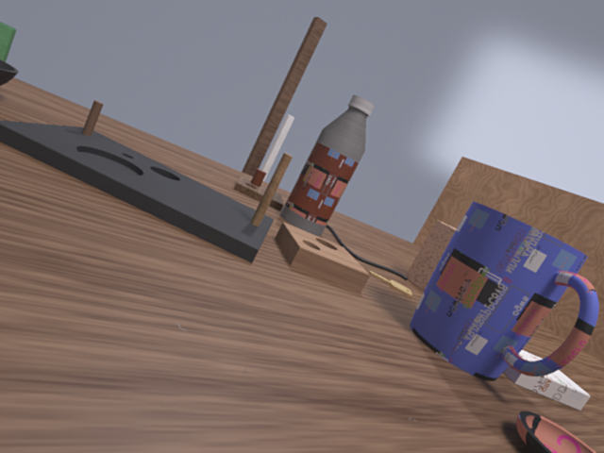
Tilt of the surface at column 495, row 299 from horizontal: 87 degrees
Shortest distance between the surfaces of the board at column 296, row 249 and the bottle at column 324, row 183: 8.9 centimetres
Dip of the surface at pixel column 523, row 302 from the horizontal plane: 88 degrees
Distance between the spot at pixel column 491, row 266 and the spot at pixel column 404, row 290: 16.4 centimetres
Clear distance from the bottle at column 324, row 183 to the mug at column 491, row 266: 18.0 centimetres
